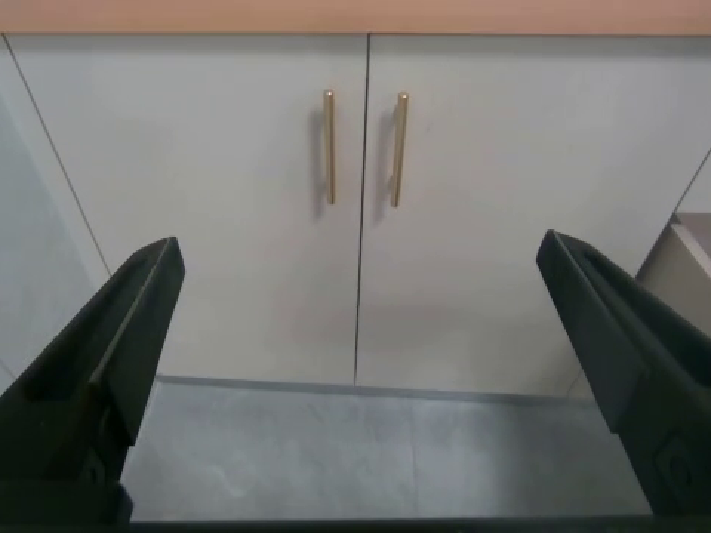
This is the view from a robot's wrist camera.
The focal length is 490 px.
which is deeper the cupboard doors at (225, 208) or point (606, 102)
Answer:
cupboard doors at (225, 208)
which is deeper point (261, 33) or point (408, 267)
Answer:
point (408, 267)
which is deeper point (334, 213) or point (197, 351)
Answer:
point (197, 351)
which is deeper point (6, 212) or point (222, 289)
Answer:
point (222, 289)
Between the cupboard doors at (225, 208) and point (6, 212), what's the distance? (in cm) No need to be exact. Number only.
Answer:
26
What's the distance between point (261, 33) and point (222, 289)? (in cm) No need to be exact. Number only.
Answer:
40
